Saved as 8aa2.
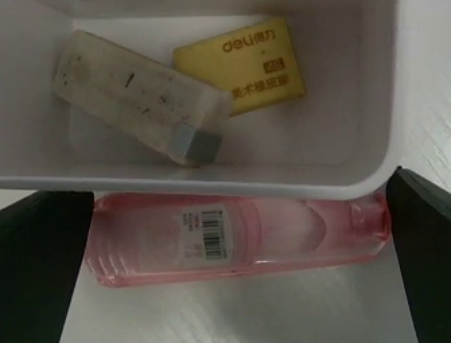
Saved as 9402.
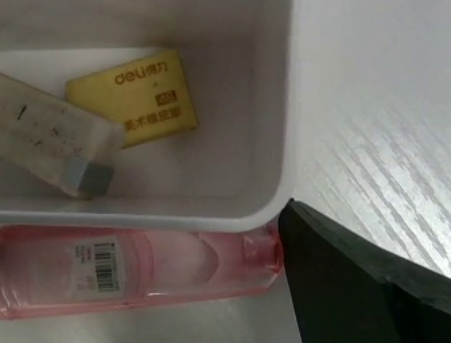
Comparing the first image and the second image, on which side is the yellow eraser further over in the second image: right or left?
Left
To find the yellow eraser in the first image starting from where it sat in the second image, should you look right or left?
Right
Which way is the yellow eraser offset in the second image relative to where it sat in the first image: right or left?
Left
